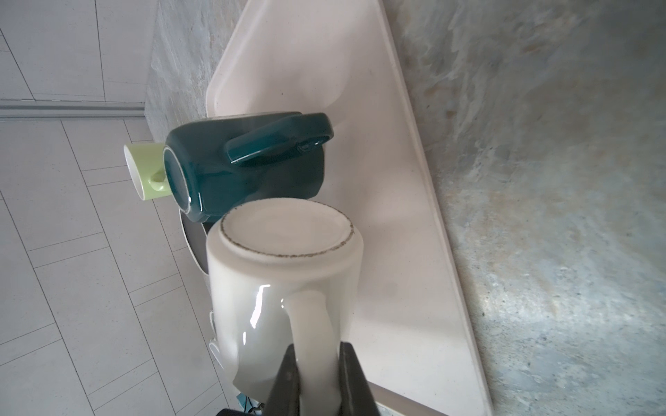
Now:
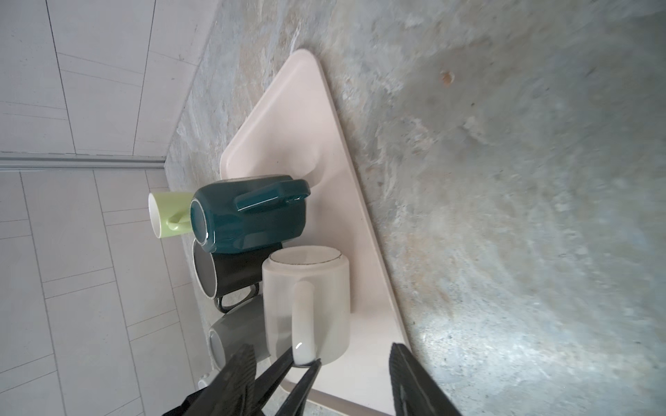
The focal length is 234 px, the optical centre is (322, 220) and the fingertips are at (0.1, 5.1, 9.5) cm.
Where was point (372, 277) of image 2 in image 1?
[423, 251]
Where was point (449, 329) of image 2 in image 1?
[544, 329]
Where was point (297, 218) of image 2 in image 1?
[314, 173]
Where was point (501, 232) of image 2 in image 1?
out of view
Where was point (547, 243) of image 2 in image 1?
out of view
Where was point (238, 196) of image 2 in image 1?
[230, 141]
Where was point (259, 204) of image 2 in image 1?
[261, 153]
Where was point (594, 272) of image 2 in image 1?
out of view
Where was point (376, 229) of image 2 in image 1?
[437, 185]
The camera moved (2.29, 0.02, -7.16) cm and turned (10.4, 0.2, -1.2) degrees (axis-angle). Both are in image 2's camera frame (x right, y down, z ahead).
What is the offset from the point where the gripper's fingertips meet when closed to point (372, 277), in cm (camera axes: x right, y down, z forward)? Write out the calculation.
Same point in image 1: (423, 251)
Lens distortion: small
With the camera's turn undone = (423, 251) rotated by (-10.4, -0.2, 1.2) degrees = (425, 298)
Parallax in x = 425 - 372 = 53 px
Pixels from centre = 425 - 322 = 103 px
Depth = (focal length · move right - pixels from centre · move ahead) / parallax = (234 · 2.29 - 103 · (-7.16)) / 53 = (535.86 - (-737.48)) / 53 = 1273.34 / 53 = 24.0 cm
Right of the camera ≈ 5.1 cm
Down from the camera ≈ 5.5 cm
From the fingertips = (right, down, depth) - fingertips = (5.1, 5.5, 24.0) - (0.1, 5.1, 9.5) = (5.0, 0.4, 14.5) cm
Between the fingers? no
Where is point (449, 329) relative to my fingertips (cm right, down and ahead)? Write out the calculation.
Same point in image 1: (544, 329)
Lens distortion: small
With the camera's turn undone = (544, 329) rotated by (-10.4, -0.2, 1.2) degrees = (564, 391)
Parallax in x = 564 - 449 = 115 px
Pixels from centre = 564 - 322 = 242 px
Depth = (focal length · move right - pixels from centre · move ahead) / parallax = (234 · 2.29 - 242 · (-7.16)) / 115 = (535.86 - (-1732.72)) / 115 = 2268.58 / 115 = 19.7 cm
Right of the camera ≈ 10.7 cm
Down from the camera ≈ 8.6 cm
From the fingertips = (right, down, depth) - fingertips = (10.7, 8.6, 19.7) - (0.1, 5.1, 9.5) = (10.6, 3.5, 10.2) cm
Between the fingers? no
